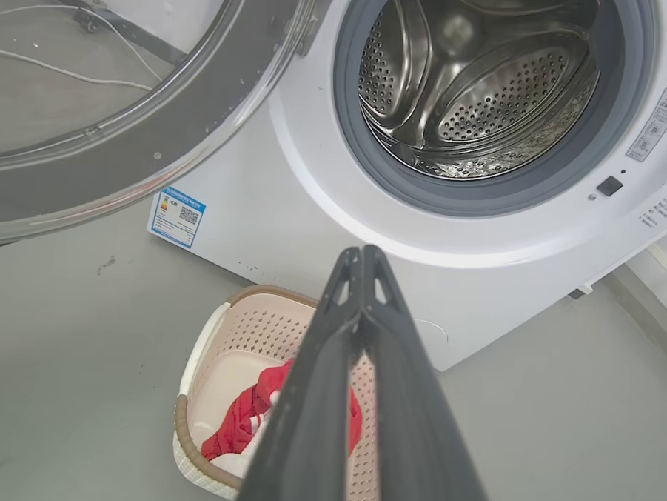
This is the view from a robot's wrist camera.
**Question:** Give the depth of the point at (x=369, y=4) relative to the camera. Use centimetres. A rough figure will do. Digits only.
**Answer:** 36

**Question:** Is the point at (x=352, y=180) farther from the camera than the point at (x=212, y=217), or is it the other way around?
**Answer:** point at (x=212, y=217)

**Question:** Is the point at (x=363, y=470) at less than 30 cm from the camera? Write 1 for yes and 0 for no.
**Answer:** 0

